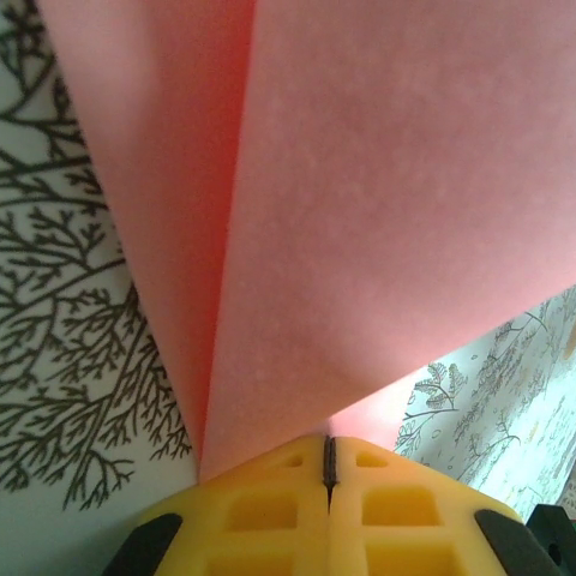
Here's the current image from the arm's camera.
The sheet @ (433, 180) — how much sideways and how much up or down to line up?
A) right: 13 mm; down: 58 mm
B) right: 13 mm; up: 58 mm
Answer: B
